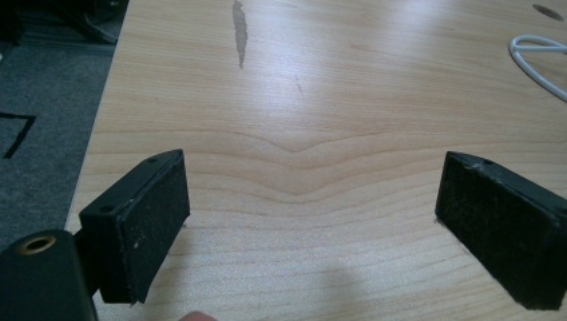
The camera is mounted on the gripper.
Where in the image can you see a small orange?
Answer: not in view
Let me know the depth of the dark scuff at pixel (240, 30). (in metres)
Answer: 0.203
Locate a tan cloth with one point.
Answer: not in this picture
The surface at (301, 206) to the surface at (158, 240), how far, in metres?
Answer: 0.064
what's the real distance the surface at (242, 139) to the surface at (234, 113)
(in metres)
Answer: 0.019
